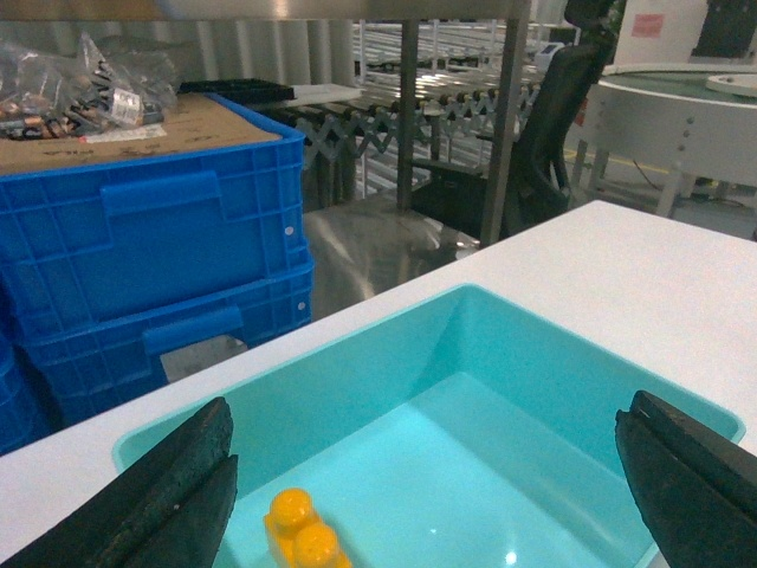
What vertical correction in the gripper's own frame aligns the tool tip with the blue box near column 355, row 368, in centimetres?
Down by 18.0 cm.
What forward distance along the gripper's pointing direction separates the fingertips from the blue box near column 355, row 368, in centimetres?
23.2 cm.
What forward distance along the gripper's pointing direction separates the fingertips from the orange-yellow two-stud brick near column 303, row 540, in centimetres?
8.9 cm.
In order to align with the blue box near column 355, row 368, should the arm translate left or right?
Left.
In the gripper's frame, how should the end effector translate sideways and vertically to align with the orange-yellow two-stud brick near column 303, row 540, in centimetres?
Left by 5.7 cm / down by 18.9 cm.
